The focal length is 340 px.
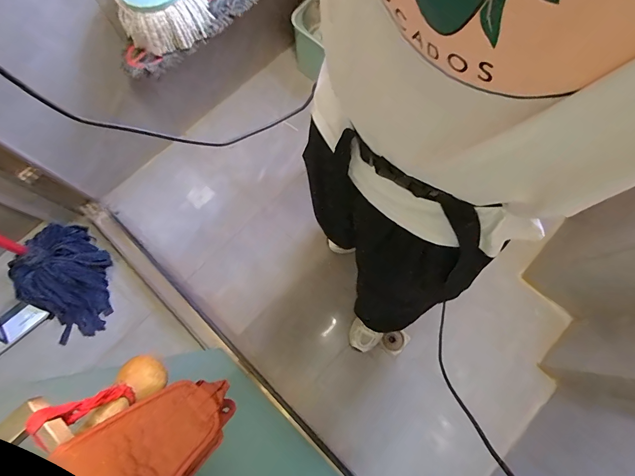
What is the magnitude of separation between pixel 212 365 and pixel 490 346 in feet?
3.364

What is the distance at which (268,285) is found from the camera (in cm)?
134.5

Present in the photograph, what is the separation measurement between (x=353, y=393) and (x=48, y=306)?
1.184 meters

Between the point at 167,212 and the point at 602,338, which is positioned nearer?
the point at 602,338

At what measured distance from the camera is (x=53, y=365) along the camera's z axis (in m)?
1.224

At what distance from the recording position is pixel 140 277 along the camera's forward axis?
1341mm

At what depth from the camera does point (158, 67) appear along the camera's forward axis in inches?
36.18

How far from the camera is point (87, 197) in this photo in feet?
4.246

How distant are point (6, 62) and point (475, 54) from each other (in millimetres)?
1148

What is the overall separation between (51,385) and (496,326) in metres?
1.642

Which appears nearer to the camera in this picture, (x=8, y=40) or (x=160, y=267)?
(x=8, y=40)

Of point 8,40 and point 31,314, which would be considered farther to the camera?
point 31,314

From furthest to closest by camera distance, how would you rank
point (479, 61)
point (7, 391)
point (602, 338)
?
point (7, 391)
point (602, 338)
point (479, 61)

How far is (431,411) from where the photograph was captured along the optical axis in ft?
4.358

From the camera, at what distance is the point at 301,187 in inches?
56.13

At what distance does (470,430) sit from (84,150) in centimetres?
170.8

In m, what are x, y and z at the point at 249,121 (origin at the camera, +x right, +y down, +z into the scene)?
(-0.332, -0.565, 1.652)

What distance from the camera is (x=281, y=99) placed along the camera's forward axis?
1.694m

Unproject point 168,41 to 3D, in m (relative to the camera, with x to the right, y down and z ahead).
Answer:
(-0.392, -0.516, 0.891)

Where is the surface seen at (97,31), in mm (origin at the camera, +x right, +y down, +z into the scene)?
(-672, -631, 1036)

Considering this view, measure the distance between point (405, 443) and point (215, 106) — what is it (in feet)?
5.276

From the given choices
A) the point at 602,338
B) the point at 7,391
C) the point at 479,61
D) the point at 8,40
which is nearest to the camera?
the point at 479,61

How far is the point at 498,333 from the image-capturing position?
1.287m
